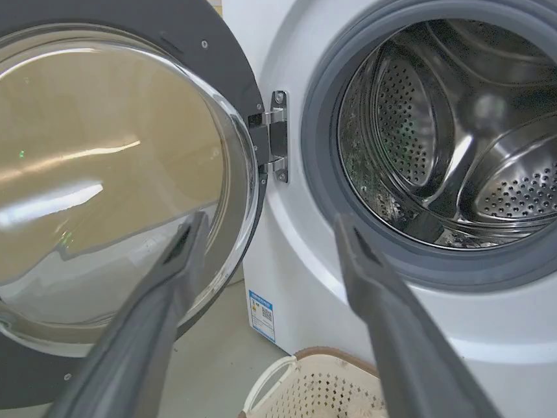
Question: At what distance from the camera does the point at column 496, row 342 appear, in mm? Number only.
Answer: 381

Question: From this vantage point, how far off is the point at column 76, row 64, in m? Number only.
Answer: 0.319

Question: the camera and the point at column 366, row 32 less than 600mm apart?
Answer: Yes.

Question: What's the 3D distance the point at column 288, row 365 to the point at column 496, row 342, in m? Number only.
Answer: 0.292

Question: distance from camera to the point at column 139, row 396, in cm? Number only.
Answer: 6.0

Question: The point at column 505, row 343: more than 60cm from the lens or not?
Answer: No.

